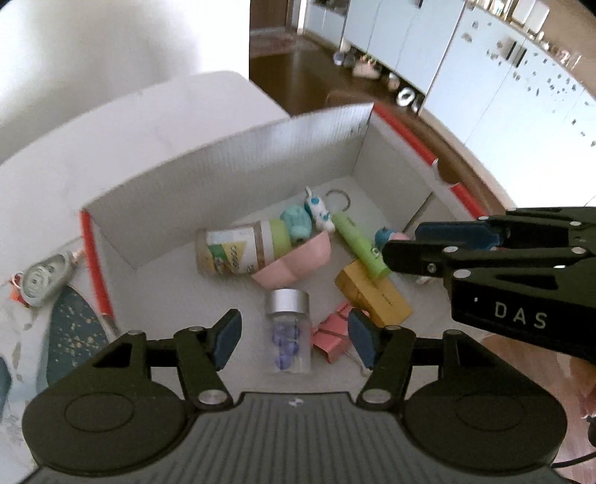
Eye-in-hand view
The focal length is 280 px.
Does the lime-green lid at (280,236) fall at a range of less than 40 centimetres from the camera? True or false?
True
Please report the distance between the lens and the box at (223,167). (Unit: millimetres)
It's roughly 188 millimetres from the lens.
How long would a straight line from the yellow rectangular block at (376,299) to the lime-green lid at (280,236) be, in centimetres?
Best guess: 9.2 centimetres.
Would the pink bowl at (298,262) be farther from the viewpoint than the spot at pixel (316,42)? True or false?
False
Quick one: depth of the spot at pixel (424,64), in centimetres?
143.0 centimetres.
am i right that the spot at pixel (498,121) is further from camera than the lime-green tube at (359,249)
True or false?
True
